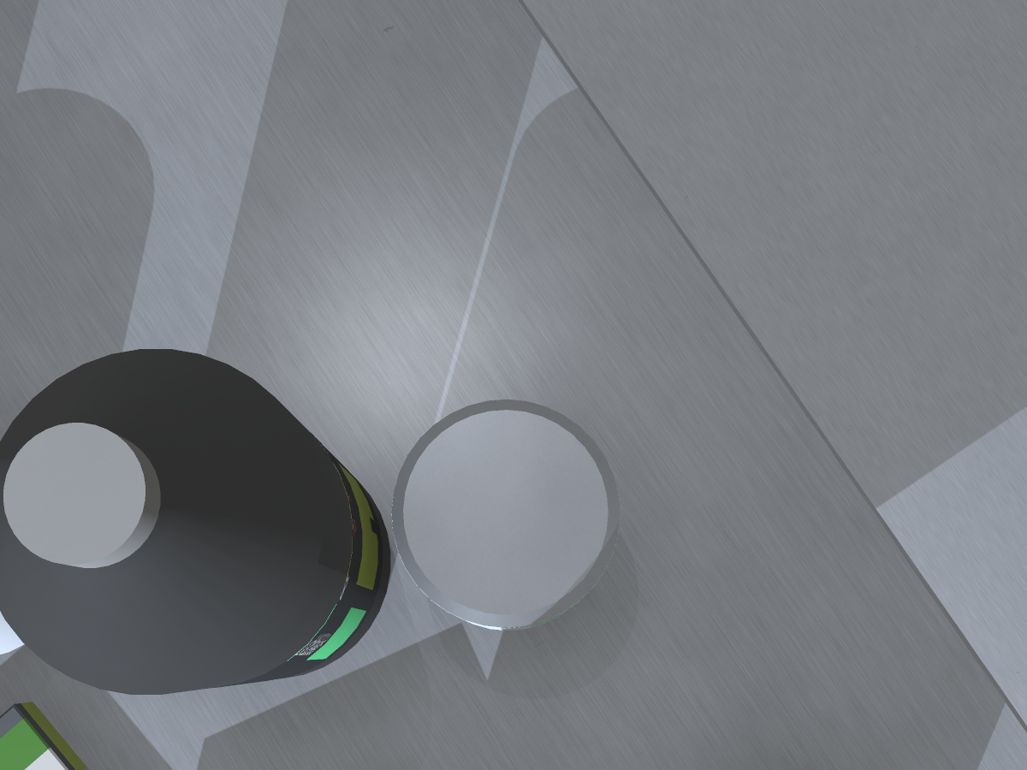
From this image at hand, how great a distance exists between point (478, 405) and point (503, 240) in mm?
134

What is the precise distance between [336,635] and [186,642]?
156 mm

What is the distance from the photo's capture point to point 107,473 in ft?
1.24

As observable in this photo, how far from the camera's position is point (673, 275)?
0.70m

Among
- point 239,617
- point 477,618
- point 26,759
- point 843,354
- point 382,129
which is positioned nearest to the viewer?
point 239,617

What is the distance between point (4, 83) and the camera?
714 mm

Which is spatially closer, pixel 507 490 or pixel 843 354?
pixel 507 490

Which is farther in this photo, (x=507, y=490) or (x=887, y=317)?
(x=887, y=317)

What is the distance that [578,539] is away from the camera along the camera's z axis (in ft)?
1.89

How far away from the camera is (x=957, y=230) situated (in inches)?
65.65

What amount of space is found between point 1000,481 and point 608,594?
1.03m

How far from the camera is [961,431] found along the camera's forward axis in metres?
1.64

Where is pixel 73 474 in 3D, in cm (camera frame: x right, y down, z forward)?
(-9.3, 1.9, 37.9)

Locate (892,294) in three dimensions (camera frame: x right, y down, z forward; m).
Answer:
(0.349, -0.083, 1.659)

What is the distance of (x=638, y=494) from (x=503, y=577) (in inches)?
4.97

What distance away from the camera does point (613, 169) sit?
2.321 feet

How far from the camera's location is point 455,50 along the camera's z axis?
715 mm
